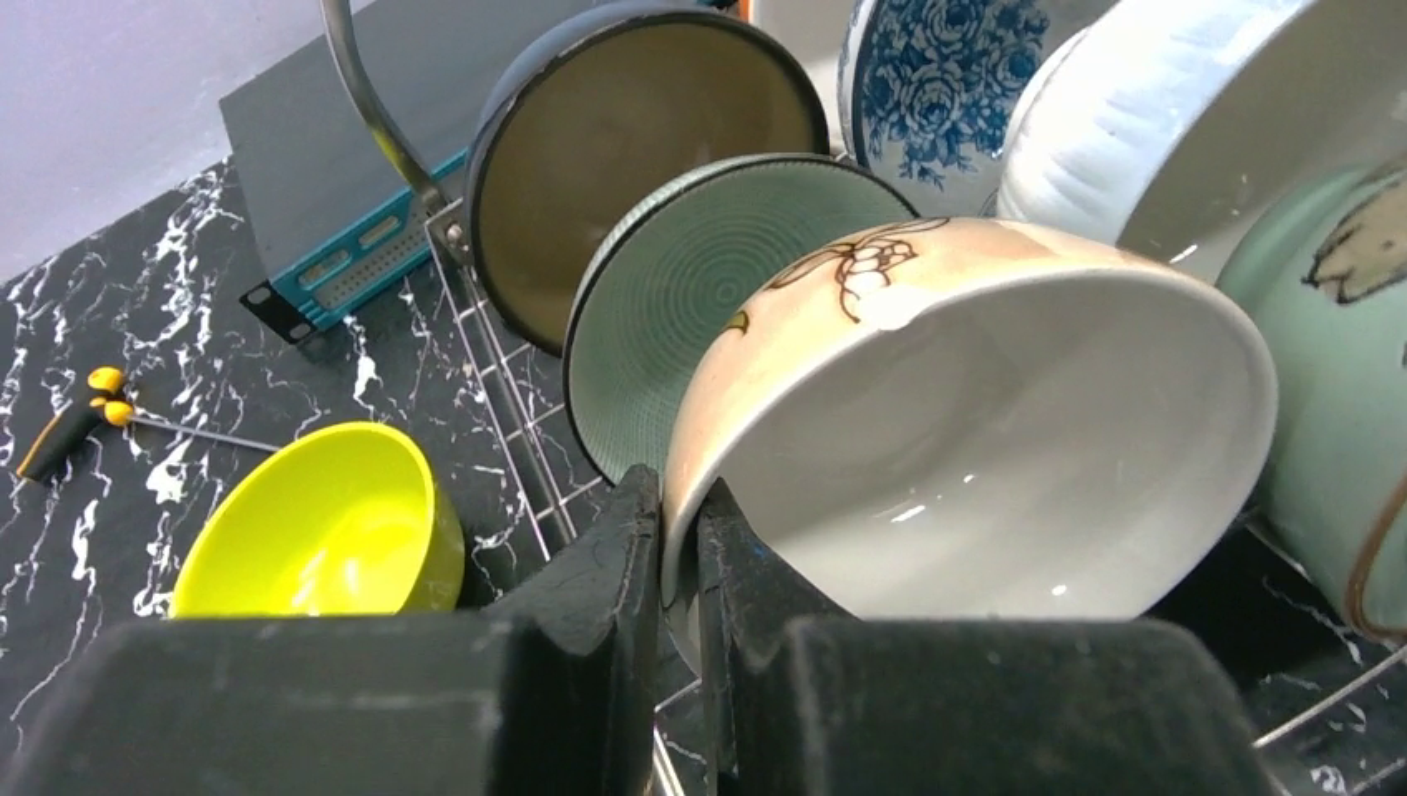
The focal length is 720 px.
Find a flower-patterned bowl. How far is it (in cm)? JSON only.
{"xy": [979, 405], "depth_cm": 16.7}
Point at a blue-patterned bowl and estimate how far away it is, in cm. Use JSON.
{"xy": [939, 57], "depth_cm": 25.8}
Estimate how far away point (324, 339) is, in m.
0.418
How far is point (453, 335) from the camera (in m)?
0.383
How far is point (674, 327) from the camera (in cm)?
20.2
